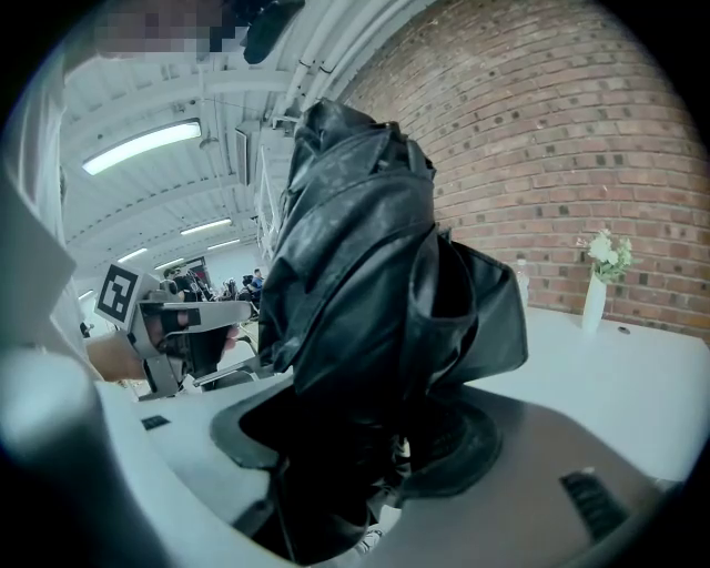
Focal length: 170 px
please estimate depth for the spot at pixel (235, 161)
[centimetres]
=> approx. 180.4cm
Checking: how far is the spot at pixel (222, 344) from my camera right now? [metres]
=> approx. 0.183m
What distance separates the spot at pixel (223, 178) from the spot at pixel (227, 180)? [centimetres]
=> approx. 8.8cm
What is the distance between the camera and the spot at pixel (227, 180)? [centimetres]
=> approx. 207.6cm
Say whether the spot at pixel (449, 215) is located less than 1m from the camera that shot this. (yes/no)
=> yes
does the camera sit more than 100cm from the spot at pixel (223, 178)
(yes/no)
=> yes
